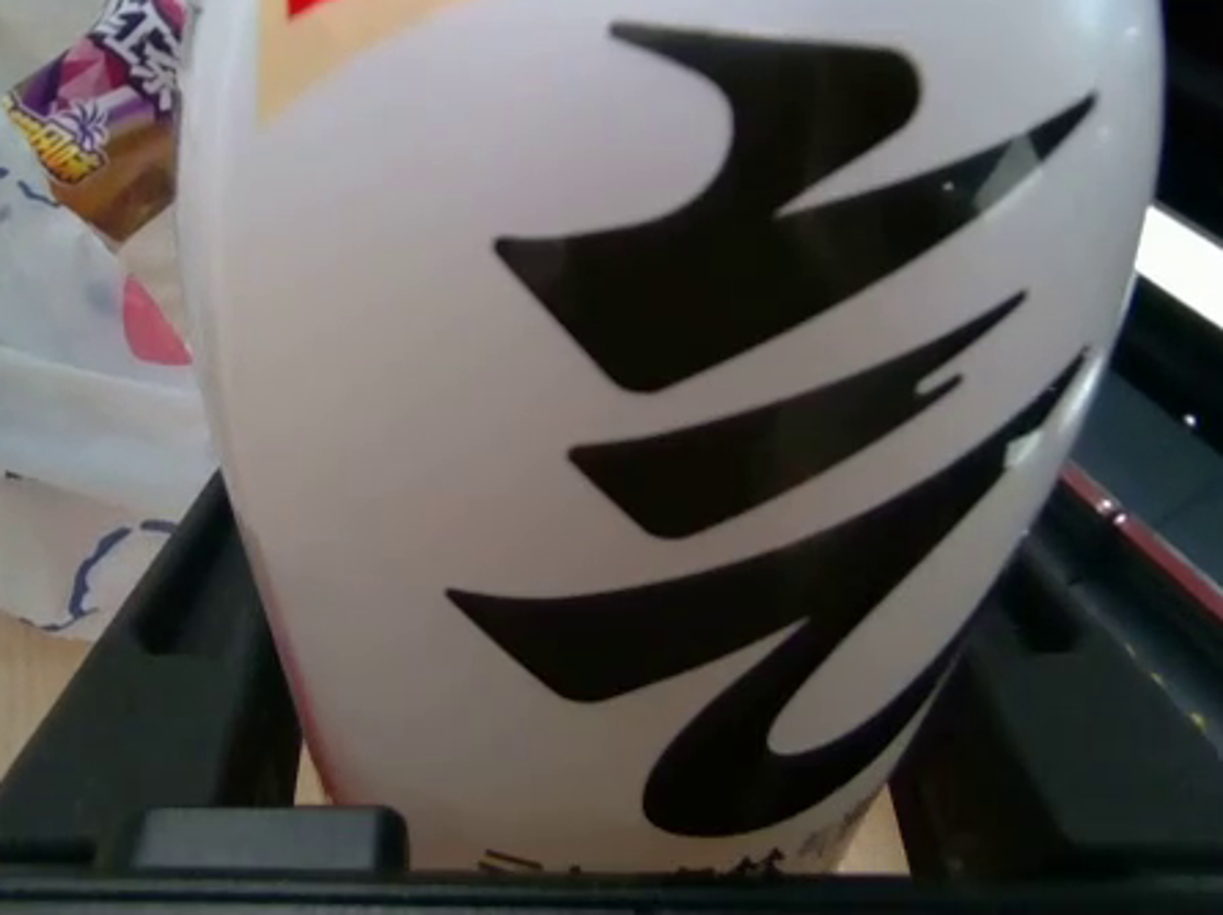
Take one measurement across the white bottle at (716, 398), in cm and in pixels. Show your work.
Physical size ≈ 6.2 cm
Edges: (210, 398), (1086, 398)
Apparent size = 1086 − 210 = 876 px
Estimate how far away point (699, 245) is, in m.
0.052
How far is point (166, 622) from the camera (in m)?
0.086
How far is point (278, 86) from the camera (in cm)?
5.3
